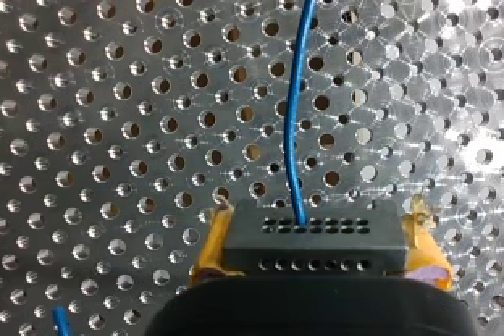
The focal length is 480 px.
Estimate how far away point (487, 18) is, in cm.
24.1
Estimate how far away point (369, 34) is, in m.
0.24
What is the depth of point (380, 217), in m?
0.12
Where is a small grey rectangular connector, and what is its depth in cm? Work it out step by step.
Location: (349, 241)
Opposite edges: (226, 238), (404, 238)
Apparent size = 404 - 226 = 178 px
Physical size ~ 4.2 cm
Distance = focal length * physical size / apparent size = 480 * 4.2 / 178 = 11.3 cm
